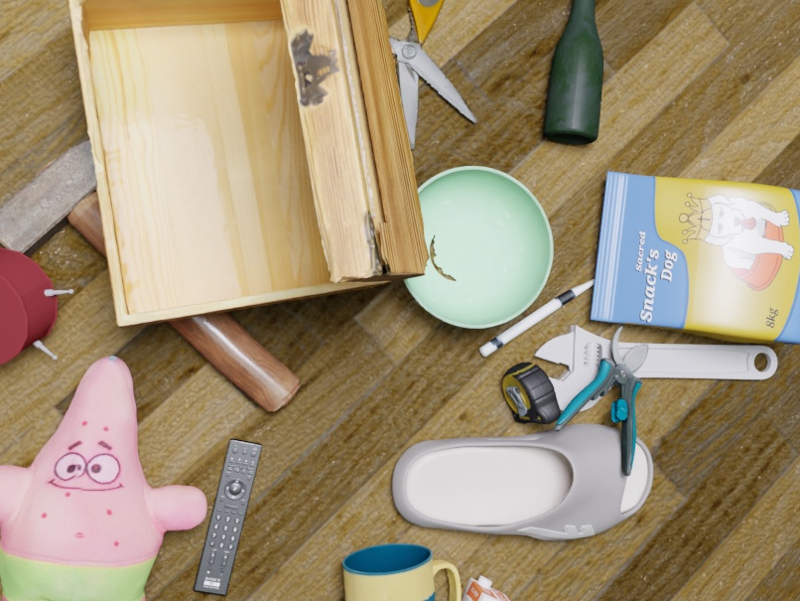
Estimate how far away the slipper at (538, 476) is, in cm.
87.3
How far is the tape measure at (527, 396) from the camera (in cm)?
88.6
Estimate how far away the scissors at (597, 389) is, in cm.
88.4
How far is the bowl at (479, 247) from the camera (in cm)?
87.4
